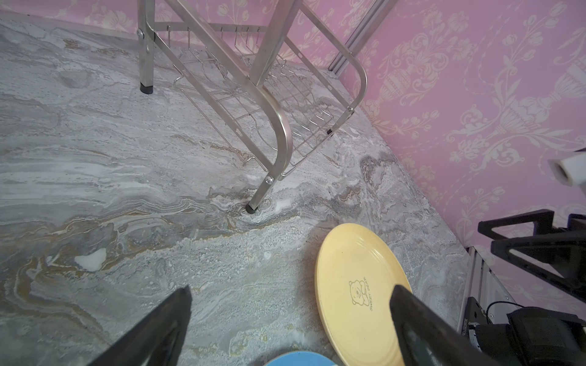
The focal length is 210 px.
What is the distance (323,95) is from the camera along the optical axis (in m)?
0.616

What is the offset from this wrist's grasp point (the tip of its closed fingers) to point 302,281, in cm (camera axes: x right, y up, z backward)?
(1.7, -8.2, -19.4)

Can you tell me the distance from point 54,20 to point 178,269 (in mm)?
377

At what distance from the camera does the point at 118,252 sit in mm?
202

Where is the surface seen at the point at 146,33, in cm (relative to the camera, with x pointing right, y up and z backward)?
(-17.3, 16.5, -24.7)

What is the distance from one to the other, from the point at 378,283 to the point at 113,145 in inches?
16.99

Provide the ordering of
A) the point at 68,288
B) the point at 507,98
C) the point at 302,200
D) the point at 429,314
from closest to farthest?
the point at 429,314 → the point at 68,288 → the point at 302,200 → the point at 507,98

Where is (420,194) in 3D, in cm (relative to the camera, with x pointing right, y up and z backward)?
(39.5, -4.2, -62.7)

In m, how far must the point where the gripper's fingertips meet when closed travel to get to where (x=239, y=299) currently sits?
0.172

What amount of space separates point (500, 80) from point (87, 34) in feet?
2.826

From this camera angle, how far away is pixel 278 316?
24.8 centimetres

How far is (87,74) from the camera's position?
273 mm

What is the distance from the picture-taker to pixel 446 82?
1.948ft

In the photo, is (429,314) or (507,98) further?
(507,98)

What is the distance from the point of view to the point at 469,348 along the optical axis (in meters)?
0.061

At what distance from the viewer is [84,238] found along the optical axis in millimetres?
194

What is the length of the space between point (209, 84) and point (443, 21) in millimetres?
650

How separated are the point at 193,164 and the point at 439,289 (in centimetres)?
53.9

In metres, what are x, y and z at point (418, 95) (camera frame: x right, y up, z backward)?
(0.401, 0.248, -0.645)

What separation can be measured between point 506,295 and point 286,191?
73.3cm

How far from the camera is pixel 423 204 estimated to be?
0.604m

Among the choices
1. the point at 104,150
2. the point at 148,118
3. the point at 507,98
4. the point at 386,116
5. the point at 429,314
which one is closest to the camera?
the point at 429,314

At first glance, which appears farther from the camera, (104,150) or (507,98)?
(507,98)

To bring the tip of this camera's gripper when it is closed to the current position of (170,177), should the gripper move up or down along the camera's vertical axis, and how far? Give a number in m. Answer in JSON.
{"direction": "up", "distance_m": 0.053}

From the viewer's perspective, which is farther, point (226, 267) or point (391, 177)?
point (391, 177)

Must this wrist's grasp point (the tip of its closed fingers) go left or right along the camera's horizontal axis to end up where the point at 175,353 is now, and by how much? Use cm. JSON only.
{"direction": "left", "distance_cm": 4.5}

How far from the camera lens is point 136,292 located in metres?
0.194
